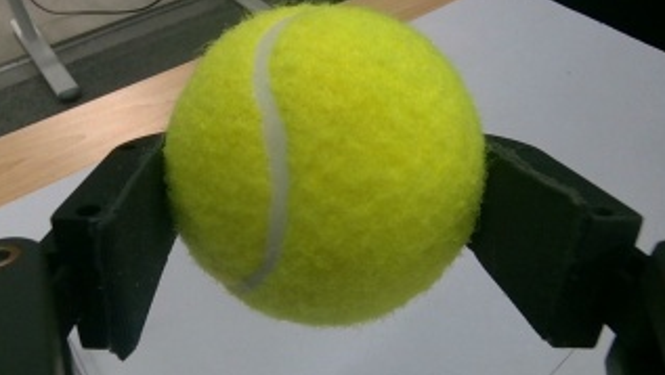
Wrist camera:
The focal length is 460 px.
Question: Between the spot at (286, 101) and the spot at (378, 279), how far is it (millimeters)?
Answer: About 38mm.

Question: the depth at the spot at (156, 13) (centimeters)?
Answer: About 173.4cm.

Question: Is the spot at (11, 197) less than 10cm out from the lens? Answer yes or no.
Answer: No.

